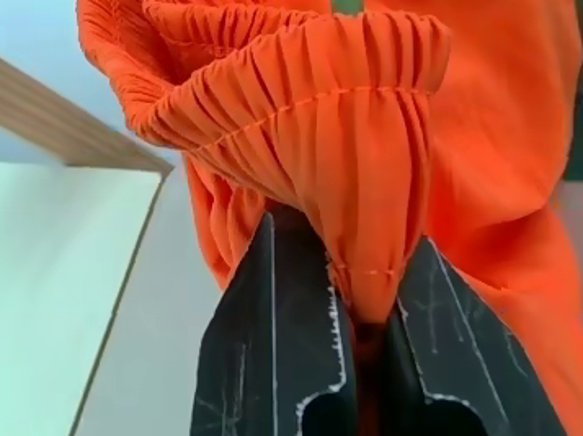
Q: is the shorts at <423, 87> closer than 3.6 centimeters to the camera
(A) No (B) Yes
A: (A) No
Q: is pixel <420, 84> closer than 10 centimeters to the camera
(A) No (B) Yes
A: (B) Yes
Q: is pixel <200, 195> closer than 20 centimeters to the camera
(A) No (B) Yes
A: (B) Yes
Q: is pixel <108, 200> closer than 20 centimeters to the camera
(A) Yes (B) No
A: (B) No
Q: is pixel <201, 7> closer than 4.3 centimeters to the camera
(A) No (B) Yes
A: (A) No
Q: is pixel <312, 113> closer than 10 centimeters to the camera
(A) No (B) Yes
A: (B) Yes
